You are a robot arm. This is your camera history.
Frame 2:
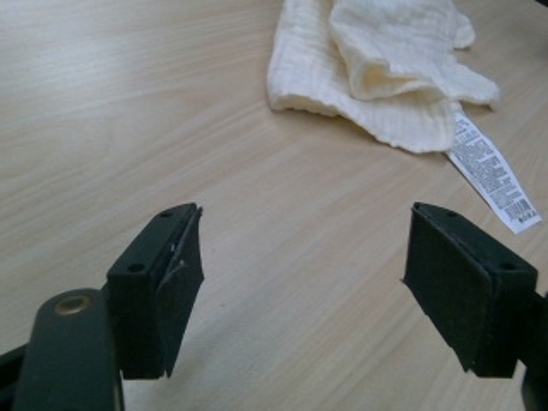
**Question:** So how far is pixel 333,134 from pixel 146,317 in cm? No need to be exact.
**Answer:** roughly 18 centimeters

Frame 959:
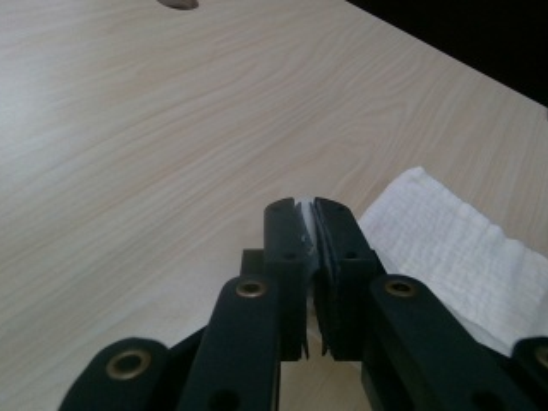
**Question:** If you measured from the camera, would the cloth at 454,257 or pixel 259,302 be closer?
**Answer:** pixel 259,302

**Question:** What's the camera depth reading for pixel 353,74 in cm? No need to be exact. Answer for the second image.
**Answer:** roughly 41 centimeters

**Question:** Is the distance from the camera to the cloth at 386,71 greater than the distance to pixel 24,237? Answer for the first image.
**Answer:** yes

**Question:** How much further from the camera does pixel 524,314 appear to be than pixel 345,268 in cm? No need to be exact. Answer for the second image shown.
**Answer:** roughly 16 centimeters

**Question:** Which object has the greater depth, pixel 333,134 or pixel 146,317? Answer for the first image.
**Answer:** pixel 333,134

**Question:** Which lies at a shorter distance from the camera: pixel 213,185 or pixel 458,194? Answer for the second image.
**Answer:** pixel 213,185

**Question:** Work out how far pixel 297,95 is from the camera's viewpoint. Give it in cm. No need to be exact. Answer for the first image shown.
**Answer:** roughly 23 centimeters

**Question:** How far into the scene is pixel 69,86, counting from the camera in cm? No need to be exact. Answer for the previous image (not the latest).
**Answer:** roughly 20 centimeters

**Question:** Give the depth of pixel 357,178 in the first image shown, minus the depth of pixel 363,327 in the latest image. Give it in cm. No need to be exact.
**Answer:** 14 centimeters

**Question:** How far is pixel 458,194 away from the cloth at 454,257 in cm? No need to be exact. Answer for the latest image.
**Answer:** roughly 8 centimeters

